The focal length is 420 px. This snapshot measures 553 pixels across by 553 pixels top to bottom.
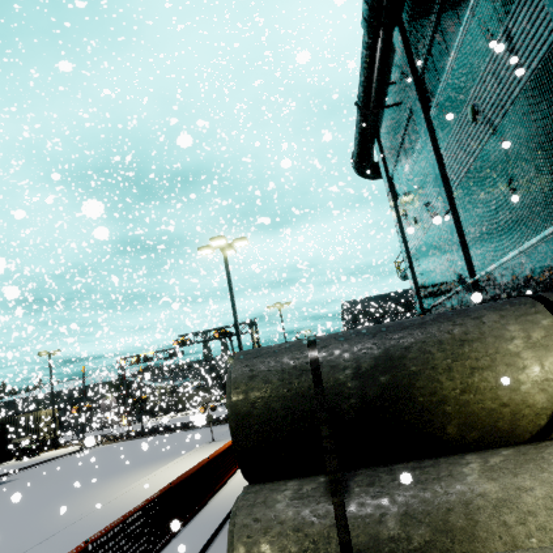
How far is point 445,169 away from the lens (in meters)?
14.4

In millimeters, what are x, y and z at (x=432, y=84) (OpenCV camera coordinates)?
(5181, -6382, 14479)

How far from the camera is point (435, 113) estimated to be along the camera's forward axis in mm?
14268

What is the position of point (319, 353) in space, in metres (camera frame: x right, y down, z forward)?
(0.59, 1.08, 5.75)

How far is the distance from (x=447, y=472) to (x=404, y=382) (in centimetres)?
110

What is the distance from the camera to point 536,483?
13.8ft

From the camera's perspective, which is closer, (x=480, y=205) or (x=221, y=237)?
(x=480, y=205)

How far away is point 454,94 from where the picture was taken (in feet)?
41.0

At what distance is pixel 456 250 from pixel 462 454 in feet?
34.4

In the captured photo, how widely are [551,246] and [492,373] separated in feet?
17.5

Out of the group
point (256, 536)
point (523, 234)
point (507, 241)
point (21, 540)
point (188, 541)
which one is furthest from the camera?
point (21, 540)

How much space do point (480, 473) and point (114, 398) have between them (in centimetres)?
8134

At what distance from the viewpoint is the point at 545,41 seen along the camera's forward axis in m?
7.98

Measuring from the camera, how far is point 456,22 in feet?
38.5

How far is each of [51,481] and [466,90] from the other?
2627 centimetres

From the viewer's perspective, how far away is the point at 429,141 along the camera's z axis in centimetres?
1483

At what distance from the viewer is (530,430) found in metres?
5.10

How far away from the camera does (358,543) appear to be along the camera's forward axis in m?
4.09

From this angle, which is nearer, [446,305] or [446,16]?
[446,16]

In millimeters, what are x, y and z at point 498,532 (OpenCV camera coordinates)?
(2110, 2445, 3933)

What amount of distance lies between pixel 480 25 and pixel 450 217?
224 inches

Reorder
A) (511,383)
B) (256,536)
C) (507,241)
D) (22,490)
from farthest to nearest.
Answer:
(22,490) → (507,241) → (511,383) → (256,536)

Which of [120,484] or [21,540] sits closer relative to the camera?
[21,540]
